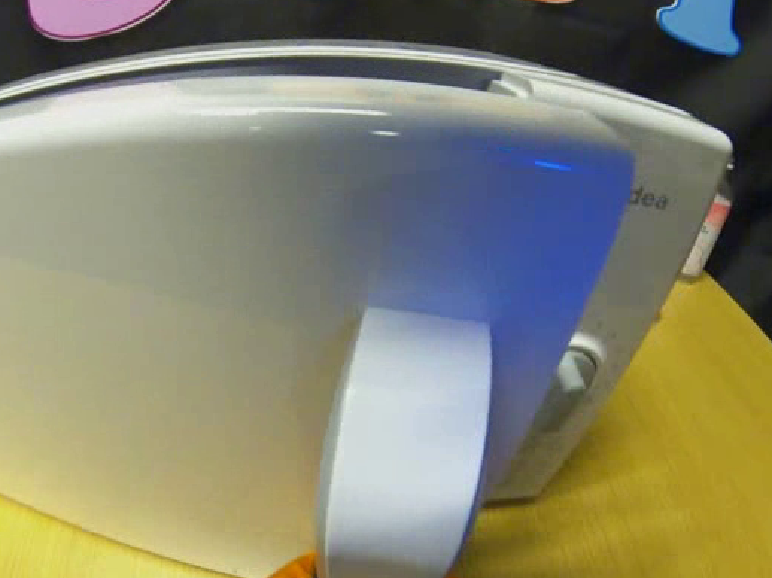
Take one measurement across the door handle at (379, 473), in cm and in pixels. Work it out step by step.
True size ≈ 2.7 cm
Edges: (322, 465), (480, 487)
Size in pixels = √((480 - 322)² + (487 - 465)²) = 160 px
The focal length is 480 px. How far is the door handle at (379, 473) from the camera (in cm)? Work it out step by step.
Depth = focal length × true size / size in pixels = 480 × 2.7 / 160 = 8.1 cm
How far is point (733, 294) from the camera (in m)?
0.66
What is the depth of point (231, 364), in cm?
10.9
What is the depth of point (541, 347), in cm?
9.5
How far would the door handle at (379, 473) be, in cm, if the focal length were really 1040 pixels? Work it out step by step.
Depth = focal length × true size / size in pixels = 1040 × 2.7 / 160 = 17.6 cm
